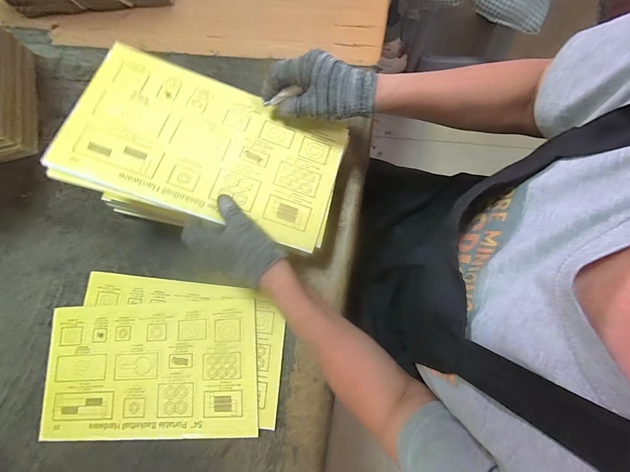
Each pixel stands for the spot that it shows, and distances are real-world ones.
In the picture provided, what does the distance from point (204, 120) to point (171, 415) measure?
392 mm

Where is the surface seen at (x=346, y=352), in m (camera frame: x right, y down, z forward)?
(0.034, 0.126, 0.319)

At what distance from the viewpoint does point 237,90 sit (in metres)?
0.393

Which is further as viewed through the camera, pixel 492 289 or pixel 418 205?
pixel 418 205

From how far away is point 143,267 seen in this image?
457 mm

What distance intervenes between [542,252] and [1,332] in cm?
68.0

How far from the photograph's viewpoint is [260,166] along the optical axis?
37.9 centimetres

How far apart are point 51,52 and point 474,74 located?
702 mm

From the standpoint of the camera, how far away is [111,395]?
40.6 cm

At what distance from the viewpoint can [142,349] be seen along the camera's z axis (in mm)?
421

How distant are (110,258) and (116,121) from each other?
0.222m

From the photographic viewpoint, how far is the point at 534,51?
4.011 ft

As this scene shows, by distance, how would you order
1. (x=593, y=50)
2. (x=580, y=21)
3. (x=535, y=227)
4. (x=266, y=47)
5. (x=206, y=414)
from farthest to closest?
(x=580, y=21)
(x=266, y=47)
(x=206, y=414)
(x=593, y=50)
(x=535, y=227)

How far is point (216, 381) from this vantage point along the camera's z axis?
40.4 centimetres

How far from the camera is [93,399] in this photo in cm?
40.5

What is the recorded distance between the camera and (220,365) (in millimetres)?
409

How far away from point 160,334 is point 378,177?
16.88 inches

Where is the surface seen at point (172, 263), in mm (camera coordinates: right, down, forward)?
(-220, 43, 455)

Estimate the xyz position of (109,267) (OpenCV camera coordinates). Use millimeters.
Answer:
(-320, 49, 459)

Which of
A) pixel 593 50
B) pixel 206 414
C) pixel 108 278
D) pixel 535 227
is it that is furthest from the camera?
pixel 108 278

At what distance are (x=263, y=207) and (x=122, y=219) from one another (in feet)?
0.880

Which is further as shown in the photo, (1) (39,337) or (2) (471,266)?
(1) (39,337)

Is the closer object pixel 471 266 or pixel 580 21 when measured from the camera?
pixel 471 266
